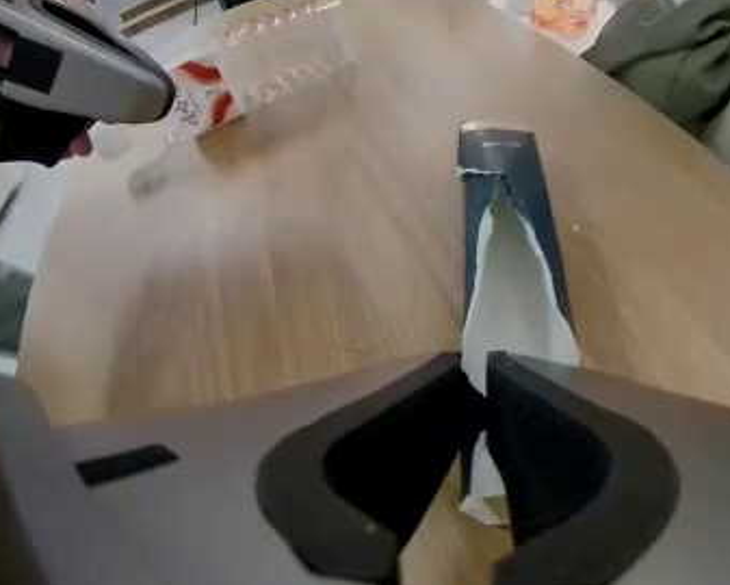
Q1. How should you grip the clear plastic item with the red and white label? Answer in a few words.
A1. Gently, so it isn't crushed.

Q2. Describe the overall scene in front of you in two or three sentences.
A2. A light wooden tabletop with a curved edge fills most of the view, with a dark, narrow item with a torn pale opening lying on it and a clear plastic item with a red and white label towards the back. My dark gripper jaws are in the foreground, and part of another grey and black device is at the upper left. Some dark green fabric is visible beyond the table at the upper right.

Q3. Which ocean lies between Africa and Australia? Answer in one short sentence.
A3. The Indian Ocean lies between Africa and Australia.

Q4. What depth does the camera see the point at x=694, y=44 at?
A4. roughly 11.6 cm

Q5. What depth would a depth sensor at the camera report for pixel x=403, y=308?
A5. roughly 15.0 cm

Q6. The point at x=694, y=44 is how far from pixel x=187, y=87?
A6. roughly 39.5 cm

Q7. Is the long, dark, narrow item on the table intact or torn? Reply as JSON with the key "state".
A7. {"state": "torn"}

